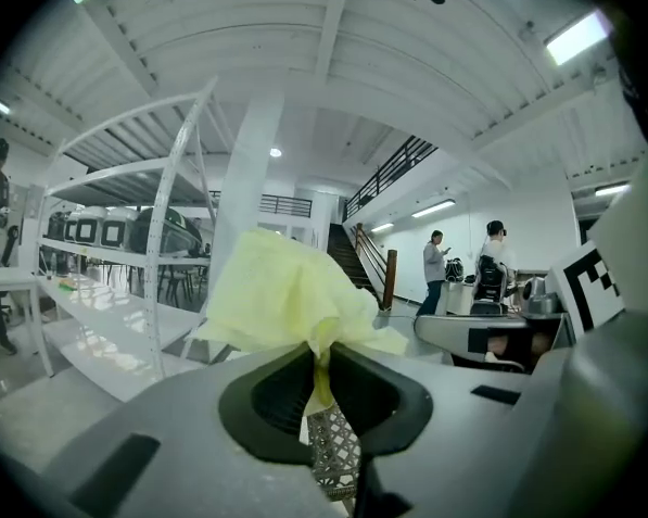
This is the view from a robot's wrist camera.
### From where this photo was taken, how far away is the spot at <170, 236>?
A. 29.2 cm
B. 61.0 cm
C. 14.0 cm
B

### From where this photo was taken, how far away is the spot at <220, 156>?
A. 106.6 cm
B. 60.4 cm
A

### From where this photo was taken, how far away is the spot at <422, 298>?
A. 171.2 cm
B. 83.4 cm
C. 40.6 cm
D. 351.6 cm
D

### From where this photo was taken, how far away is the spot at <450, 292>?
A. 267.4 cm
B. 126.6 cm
A

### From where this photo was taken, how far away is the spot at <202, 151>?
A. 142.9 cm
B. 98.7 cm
B

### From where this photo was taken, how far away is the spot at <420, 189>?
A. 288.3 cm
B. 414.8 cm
A

